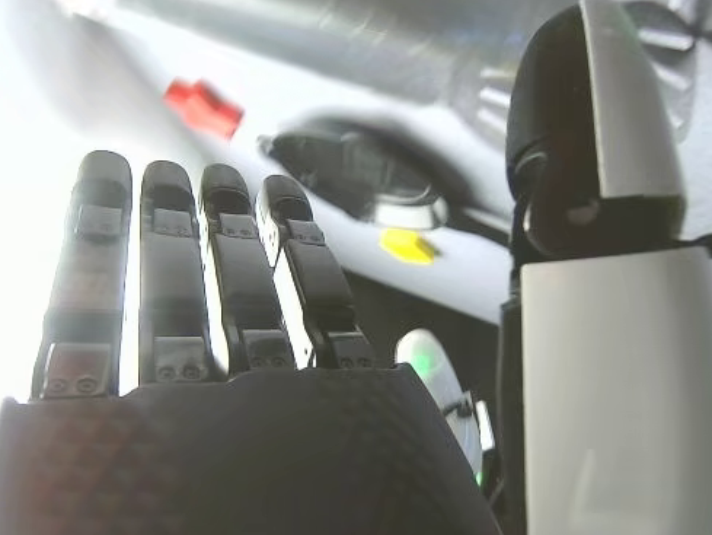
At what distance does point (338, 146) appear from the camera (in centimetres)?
38.8

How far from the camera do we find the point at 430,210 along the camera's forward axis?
0.41m

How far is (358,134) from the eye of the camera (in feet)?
1.24

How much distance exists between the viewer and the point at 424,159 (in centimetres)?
36.4

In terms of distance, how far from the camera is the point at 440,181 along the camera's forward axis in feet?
1.25
